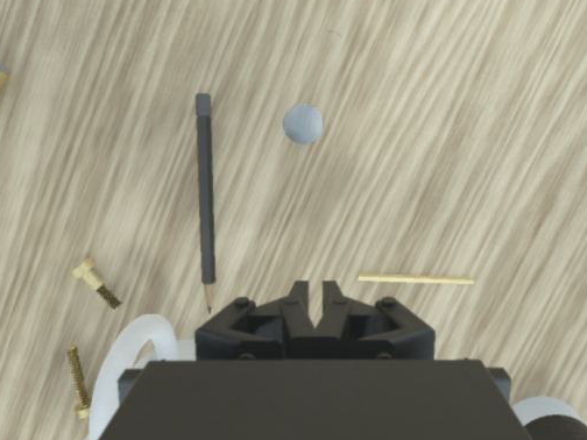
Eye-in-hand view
(1) How far forward until the jaws are level with the pencil?
Solution: ~6.6 centimetres.
(2) by how far is the bolt at (78,383) above or below the gripper axis in the wrist cam image
Solution: Down 7.1 centimetres.
(3) From the fingertips, how far forward (along the gripper axis) is the bolt at (78,383)?
Solution: ~6.5 centimetres.
(4) What's the horizontal offset of the pencil from the tool tip in this view?
Solution: Left 5.4 centimetres.
(5) Is my end effector aligned on point (386,274) inside 1.8 centimetres? (yes/no)
Solution: No.
(6) Which of the driver bit and the bolt at (94,282) has the smaller distance to the fingertips?
Solution: The driver bit.
